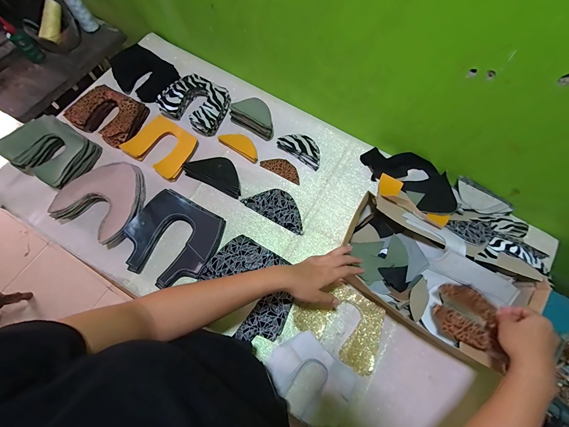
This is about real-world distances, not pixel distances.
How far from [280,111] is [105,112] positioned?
456 millimetres

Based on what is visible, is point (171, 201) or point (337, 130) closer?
point (171, 201)

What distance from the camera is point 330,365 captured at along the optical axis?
0.50 metres

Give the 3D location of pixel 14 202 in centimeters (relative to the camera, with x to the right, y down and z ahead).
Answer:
(-63.1, -2.6, 62.1)

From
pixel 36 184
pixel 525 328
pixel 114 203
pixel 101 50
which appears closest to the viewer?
pixel 525 328

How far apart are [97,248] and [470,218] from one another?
835 mm

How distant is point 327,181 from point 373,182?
11.2 cm

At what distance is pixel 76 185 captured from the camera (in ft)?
1.94

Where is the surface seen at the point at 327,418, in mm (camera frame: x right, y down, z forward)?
(76, 366, 474)

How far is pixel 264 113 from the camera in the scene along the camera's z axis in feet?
2.09

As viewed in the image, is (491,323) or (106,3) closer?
(491,323)

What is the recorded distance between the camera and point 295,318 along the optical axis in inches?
21.49

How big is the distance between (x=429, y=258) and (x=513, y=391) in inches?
10.03

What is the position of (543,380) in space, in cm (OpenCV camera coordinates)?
(31.2, 20.1, 32.0)

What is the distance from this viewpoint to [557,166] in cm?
47.6

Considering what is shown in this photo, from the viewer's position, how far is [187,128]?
709mm

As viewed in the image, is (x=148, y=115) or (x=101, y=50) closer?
(x=148, y=115)

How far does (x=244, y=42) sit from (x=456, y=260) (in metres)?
0.69

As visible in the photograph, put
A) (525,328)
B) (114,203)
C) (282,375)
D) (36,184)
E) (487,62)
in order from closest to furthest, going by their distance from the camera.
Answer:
1. (525,328)
2. (487,62)
3. (282,375)
4. (114,203)
5. (36,184)

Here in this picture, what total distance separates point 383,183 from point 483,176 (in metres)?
0.21

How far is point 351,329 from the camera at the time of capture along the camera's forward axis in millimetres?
537

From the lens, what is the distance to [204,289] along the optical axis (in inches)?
14.84

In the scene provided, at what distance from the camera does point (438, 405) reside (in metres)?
0.49
